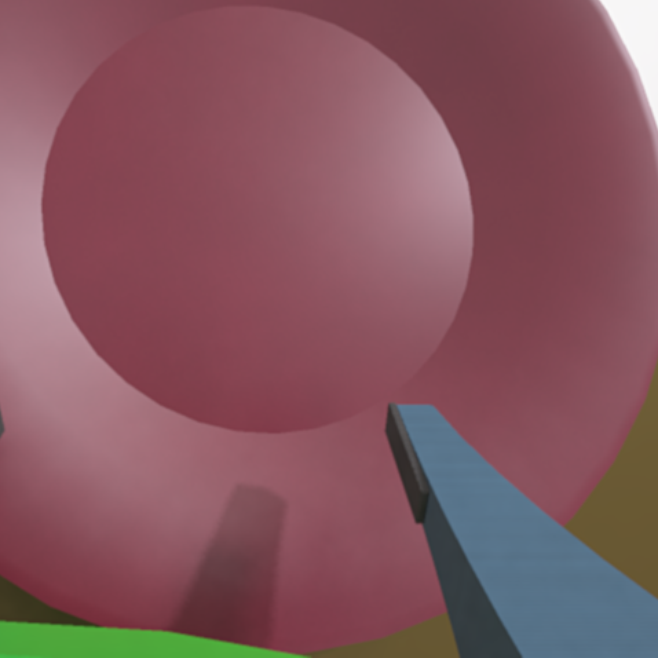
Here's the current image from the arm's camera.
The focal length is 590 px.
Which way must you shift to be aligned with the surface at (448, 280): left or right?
right
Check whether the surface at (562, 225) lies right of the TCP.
yep
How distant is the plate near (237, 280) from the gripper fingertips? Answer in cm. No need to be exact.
4
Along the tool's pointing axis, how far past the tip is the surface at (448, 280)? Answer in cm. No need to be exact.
5
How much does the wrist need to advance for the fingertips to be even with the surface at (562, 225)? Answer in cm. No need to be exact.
5
